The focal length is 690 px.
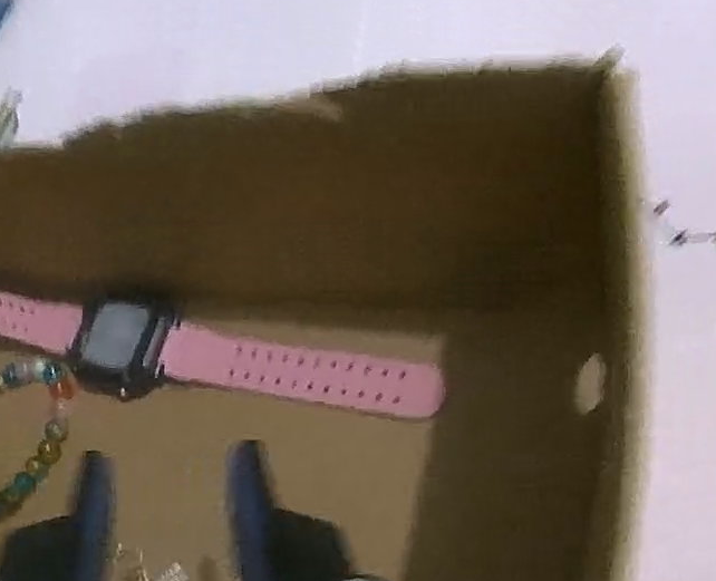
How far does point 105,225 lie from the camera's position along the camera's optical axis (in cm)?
23.3

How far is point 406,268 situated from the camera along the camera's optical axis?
22.9 centimetres

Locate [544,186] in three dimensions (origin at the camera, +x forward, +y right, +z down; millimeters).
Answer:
(178, 51, -27)

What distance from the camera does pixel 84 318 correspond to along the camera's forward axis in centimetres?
27.8

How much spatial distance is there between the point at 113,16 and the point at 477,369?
357 mm

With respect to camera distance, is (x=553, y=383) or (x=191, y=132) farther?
(x=553, y=383)

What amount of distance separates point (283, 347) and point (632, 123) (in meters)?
0.161

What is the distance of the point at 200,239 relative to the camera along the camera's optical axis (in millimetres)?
233

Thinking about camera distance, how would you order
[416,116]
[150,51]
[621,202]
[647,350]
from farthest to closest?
1. [150,51]
2. [416,116]
3. [621,202]
4. [647,350]

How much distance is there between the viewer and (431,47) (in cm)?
31.9

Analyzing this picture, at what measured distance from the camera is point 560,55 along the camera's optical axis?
11.35 inches

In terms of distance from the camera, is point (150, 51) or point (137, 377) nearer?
point (137, 377)

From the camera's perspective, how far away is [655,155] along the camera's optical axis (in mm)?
246

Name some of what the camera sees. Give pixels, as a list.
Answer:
- chain [161,580]

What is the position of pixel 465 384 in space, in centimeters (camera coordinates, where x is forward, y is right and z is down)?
(23.0, 3.7, 3.1)

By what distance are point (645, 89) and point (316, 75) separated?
16.2 centimetres

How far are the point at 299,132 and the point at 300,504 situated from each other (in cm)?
12.4

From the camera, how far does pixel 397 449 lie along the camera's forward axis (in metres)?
0.226
